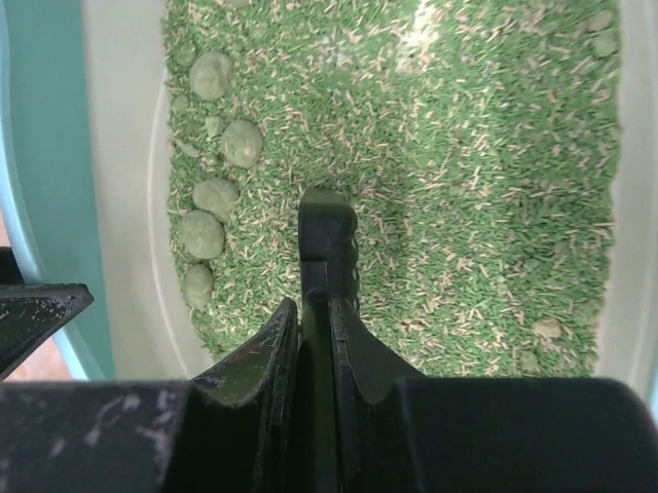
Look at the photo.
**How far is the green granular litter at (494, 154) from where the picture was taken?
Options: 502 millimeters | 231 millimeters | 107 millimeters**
231 millimeters

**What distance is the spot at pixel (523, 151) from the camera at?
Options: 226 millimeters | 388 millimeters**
226 millimeters

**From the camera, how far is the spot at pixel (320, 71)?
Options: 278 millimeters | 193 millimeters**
278 millimeters

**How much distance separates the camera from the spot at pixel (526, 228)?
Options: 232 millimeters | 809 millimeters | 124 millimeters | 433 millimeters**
232 millimeters

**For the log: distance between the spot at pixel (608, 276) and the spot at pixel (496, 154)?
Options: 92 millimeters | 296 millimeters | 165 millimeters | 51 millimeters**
92 millimeters

